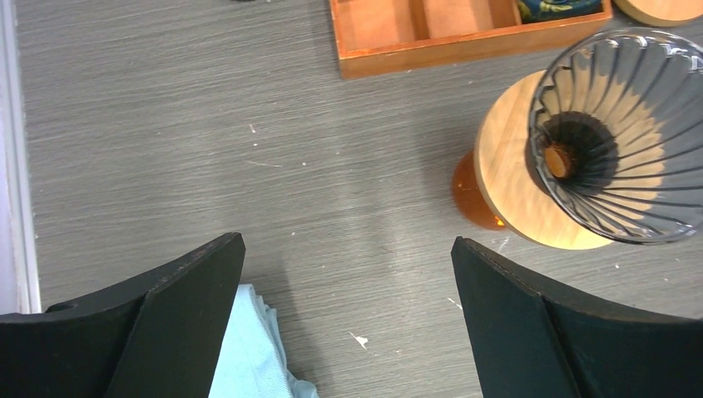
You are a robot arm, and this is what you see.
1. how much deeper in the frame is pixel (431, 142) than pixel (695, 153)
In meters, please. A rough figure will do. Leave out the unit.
0.18
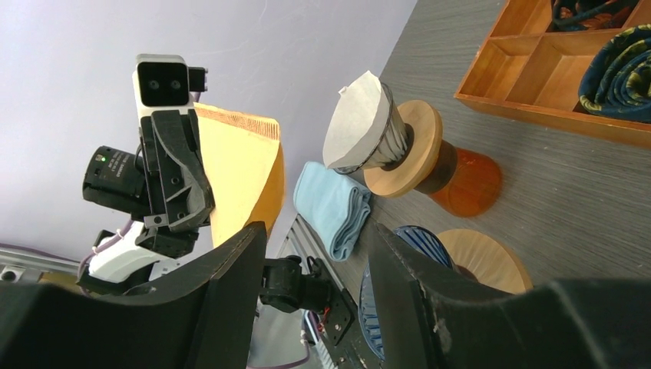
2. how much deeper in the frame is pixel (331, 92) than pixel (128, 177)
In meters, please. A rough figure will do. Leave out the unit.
0.52
